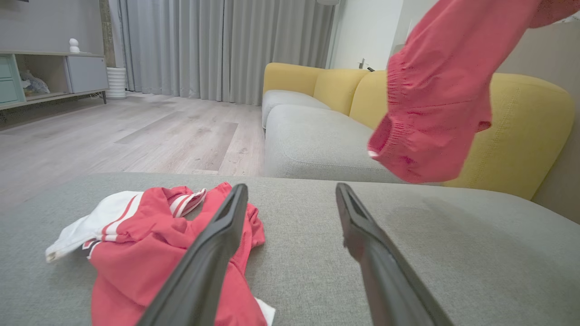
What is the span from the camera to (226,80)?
10.594 feet

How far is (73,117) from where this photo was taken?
5.637 feet

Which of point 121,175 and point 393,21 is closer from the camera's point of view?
point 121,175

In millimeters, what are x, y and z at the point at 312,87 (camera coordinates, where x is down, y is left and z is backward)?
(-1019, -273, -2630)

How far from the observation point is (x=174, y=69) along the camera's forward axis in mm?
3070

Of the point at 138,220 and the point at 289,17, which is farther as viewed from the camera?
the point at 289,17

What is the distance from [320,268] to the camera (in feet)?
0.762

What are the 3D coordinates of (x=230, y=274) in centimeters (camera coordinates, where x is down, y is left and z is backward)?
(7.8, 4.6, -17.0)

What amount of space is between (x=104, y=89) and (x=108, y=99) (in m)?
0.341

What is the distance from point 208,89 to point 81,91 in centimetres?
158.7

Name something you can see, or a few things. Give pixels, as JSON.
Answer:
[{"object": "garment", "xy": [435, 104]}]

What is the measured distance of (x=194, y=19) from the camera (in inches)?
113.00

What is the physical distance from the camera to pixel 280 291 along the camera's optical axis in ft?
0.666

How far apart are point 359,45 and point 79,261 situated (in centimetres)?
259.3

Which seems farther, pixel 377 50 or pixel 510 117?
pixel 377 50

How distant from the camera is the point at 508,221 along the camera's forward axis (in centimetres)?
39.3

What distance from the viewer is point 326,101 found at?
211.5cm

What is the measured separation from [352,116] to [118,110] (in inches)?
85.85
